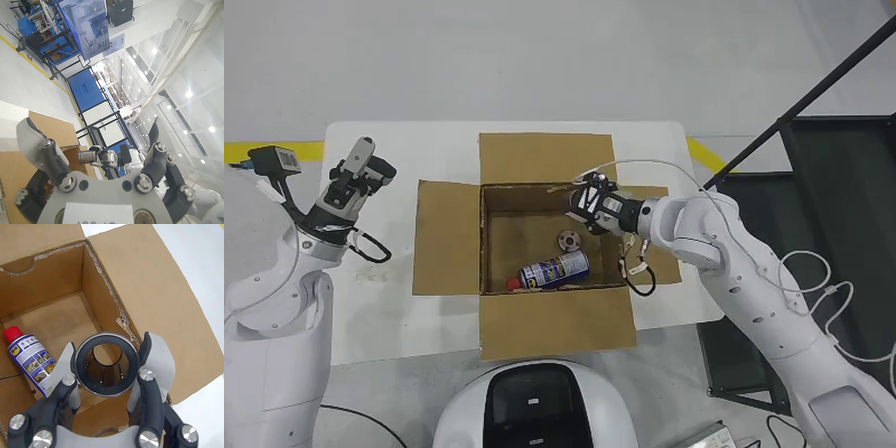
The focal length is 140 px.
Q1. is the metal sleeve at (106, 339) further away than 80 mm from cam
(1) Yes
(2) No
A1. (1) Yes

Q2. Camera distance of the point at (28, 414)?
(1) 69 mm
(2) 104 mm
A2. (1) 69 mm

Q3. For this image, determine the depth of the point at (86, 416).
(1) 450 mm
(2) 296 mm
(3) 685 mm
(4) 1042 mm
A3. (2) 296 mm

Q4. Is the point at (216, 314) at a shallower depth than the point at (117, 268)?
(1) No
(2) Yes
A4. (1) No

Q5. Guess how far the point at (35, 400) is from the lens.
(1) 637 mm
(2) 300 mm
A5. (2) 300 mm

Q6. What depth does the camera see the point at (119, 289) at?
(1) 144 mm
(2) 229 mm
A6. (2) 229 mm

